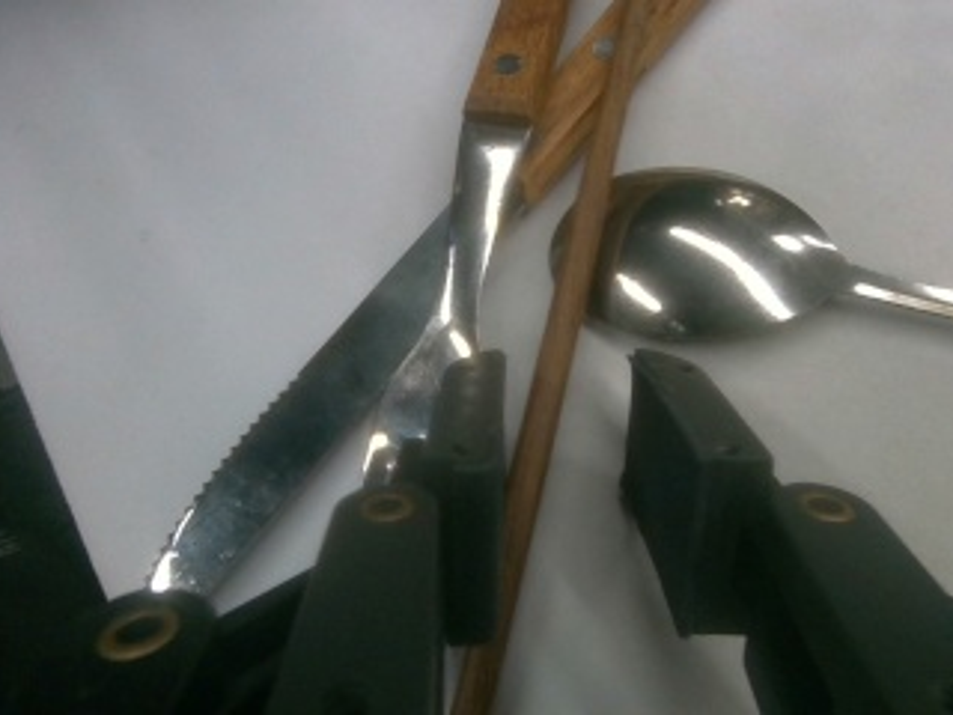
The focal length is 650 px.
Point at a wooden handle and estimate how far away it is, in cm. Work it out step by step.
Pixel: (507, 93)
Edge pixels: (483, 49), (552, 69)
Span in the image = sqrt((552 - 483)**2 + (69 - 49)**2) = 72 px
Actual span ~ 1.4 cm
Distance from the camera = focal length * actual span / span in the image = 650 * 1.4 / 72 = 12.6 cm
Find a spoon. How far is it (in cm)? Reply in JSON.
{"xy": [722, 260], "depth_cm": 11.9}
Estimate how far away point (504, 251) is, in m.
0.130
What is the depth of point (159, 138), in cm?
14.9
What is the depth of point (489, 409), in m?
0.081
